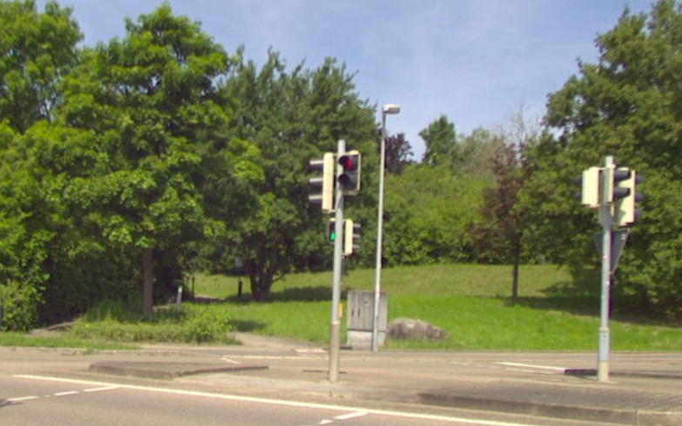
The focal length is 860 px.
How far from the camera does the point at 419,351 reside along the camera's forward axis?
79.9 ft

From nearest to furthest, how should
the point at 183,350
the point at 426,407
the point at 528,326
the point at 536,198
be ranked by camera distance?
the point at 426,407
the point at 183,350
the point at 528,326
the point at 536,198

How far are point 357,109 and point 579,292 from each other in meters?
15.1

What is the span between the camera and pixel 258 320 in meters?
32.3

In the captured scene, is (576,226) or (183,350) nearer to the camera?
(183,350)

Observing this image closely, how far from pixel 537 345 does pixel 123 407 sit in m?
18.7

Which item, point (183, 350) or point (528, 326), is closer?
point (183, 350)

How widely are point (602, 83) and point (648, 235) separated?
6.05 metres

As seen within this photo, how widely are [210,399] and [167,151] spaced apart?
14952 millimetres

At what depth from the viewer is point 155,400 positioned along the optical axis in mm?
10712

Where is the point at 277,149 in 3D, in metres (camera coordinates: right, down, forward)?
(-3.10, -2.93, 41.51)

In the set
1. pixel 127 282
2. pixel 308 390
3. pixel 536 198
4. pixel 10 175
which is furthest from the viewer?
pixel 127 282

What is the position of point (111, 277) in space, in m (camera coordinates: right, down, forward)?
(-10.61, 2.86, 38.76)

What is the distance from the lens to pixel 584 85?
36786 millimetres

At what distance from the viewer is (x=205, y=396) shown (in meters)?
11.4

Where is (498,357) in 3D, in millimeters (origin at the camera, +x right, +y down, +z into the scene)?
(4197, 3819, 24235)

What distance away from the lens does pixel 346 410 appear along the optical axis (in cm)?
1016

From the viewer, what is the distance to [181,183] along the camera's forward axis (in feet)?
79.2

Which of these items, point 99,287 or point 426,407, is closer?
point 426,407

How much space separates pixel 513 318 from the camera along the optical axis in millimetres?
33750

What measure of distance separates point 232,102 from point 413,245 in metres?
32.4

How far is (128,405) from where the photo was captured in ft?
33.2

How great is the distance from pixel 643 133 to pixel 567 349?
1160cm
